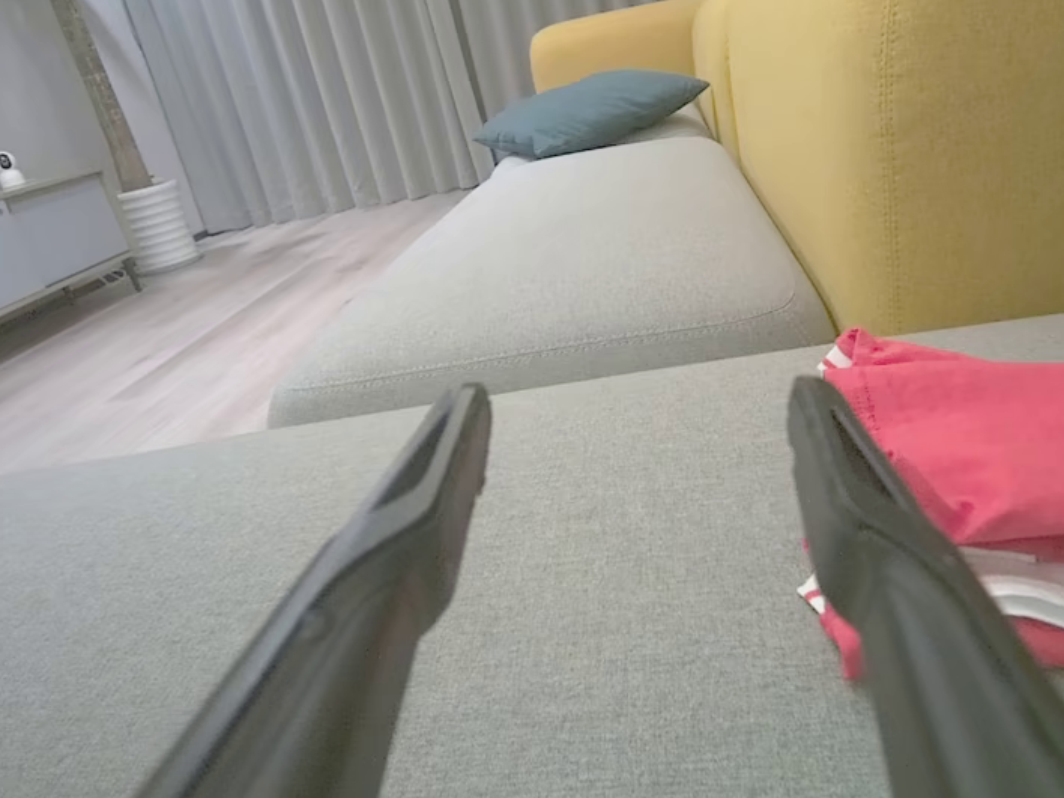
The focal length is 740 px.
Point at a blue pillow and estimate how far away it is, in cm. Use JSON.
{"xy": [564, 122], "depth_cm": 170.1}
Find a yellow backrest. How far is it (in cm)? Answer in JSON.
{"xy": [998, 47], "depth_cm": 50.7}
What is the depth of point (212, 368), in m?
1.866
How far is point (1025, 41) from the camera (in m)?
0.503
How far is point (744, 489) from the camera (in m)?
0.329
